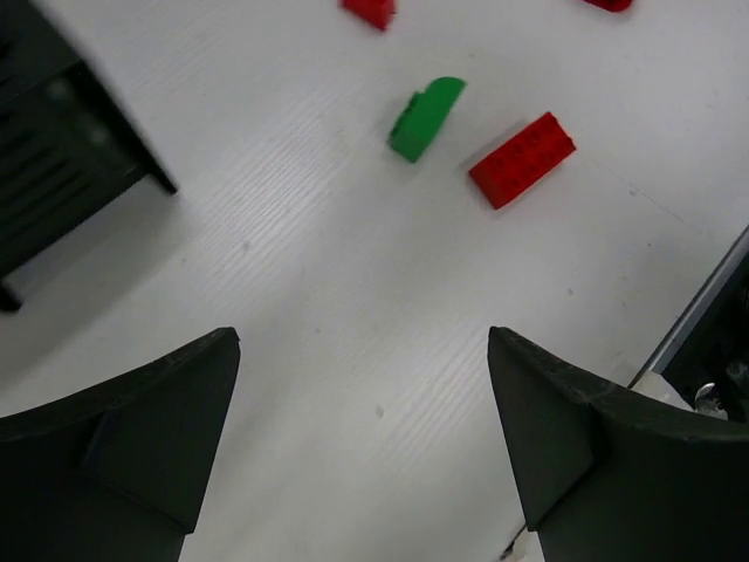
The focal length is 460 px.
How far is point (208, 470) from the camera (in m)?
0.13
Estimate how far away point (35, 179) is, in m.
0.18
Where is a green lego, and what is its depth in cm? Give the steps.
Position in the image: (423, 117)
Edges: (400, 154), (448, 77)
Span in pixels = sqrt((448 - 400)^2 + (154 - 77)^2) = 91 px
Physical span ≈ 5.1 cm
Depth = focal length * physical span / span in pixels = 460 * 5.1 / 91 = 25.8 cm
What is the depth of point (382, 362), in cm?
27.3
